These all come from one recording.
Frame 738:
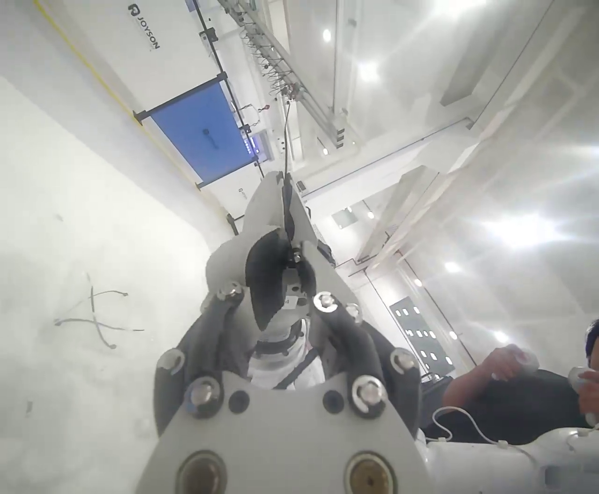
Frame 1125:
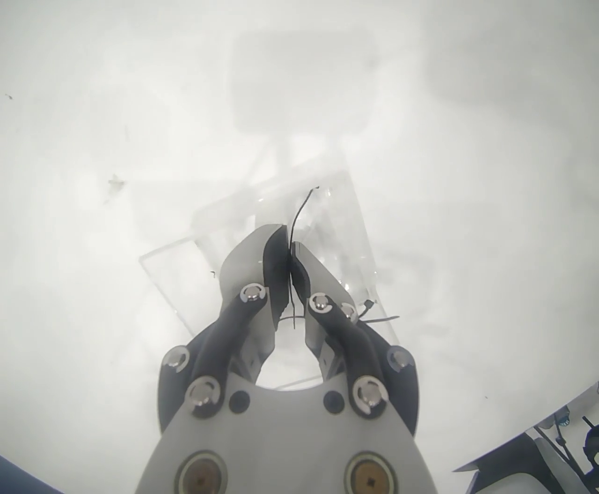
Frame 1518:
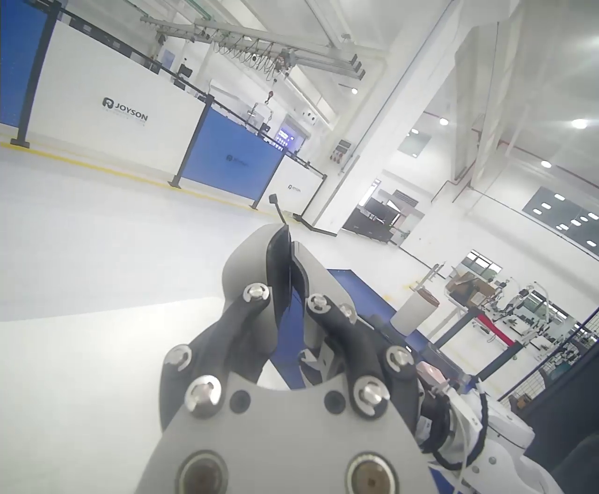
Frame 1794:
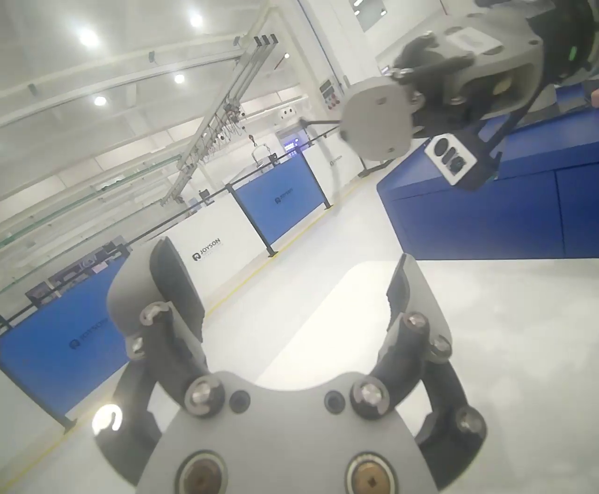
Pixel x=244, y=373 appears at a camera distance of one hundred forty-six centimetres.
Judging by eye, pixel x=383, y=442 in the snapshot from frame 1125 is six centimetres from the camera.
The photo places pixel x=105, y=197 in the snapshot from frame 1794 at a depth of five hundred fifty-five centimetres.
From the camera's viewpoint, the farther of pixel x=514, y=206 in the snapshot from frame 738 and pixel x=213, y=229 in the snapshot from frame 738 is pixel x=514, y=206 in the snapshot from frame 738.
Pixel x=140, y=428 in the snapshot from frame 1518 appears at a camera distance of twenty-nine centimetres.
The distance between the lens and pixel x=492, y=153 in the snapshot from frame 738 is four hundred sixty-five centimetres.
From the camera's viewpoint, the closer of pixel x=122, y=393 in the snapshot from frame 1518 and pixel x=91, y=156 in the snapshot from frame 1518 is pixel x=122, y=393 in the snapshot from frame 1518.
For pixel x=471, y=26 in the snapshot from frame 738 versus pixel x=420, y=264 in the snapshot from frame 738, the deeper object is pixel x=420, y=264 in the snapshot from frame 738.
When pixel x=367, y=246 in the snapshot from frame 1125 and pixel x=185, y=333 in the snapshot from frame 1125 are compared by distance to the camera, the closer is pixel x=367, y=246 in the snapshot from frame 1125.
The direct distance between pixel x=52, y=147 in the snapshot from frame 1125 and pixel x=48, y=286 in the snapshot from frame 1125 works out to ten centimetres.
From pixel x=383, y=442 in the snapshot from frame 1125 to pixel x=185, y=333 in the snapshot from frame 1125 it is fifteen centimetres.
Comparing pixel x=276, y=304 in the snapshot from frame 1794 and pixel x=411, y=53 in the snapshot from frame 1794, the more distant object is pixel x=276, y=304 in the snapshot from frame 1794.
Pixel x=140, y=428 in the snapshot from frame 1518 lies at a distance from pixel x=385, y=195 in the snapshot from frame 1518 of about eight hundred seventy-one centimetres.
